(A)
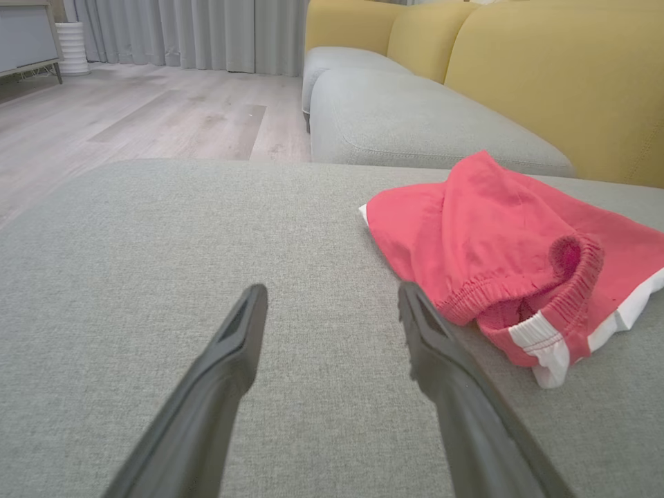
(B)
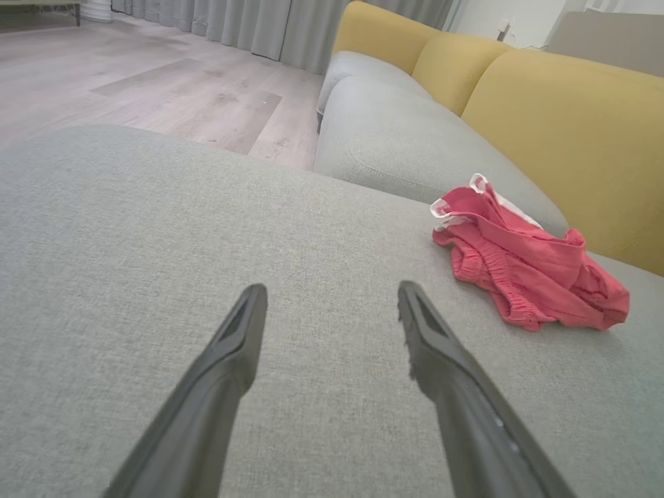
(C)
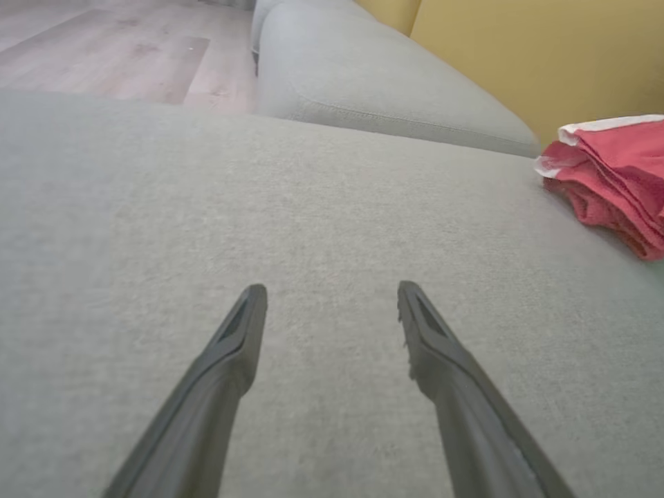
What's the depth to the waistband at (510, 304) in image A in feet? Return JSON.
{"answer_ft": 0.7}
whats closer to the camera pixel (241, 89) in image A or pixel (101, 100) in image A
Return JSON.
{"answer": "pixel (101, 100) in image A"}
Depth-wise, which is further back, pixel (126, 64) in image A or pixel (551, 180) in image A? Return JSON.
{"answer": "pixel (126, 64) in image A"}
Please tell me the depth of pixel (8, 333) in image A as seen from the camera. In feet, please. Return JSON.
{"answer_ft": 0.7}
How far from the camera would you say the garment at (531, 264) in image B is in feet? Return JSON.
{"answer_ft": 1.0}
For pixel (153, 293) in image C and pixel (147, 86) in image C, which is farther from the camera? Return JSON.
{"answer": "pixel (147, 86) in image C"}
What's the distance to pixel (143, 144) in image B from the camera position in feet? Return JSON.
{"answer_ft": 1.3}
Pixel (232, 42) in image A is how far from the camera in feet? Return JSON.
{"answer_ft": 11.0}
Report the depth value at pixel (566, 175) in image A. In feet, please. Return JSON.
{"answer_ft": 2.5}
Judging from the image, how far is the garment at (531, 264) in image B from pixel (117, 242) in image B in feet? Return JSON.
{"answer_ft": 1.1}
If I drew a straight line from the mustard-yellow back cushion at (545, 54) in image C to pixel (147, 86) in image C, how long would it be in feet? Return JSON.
{"answer_ft": 4.4}
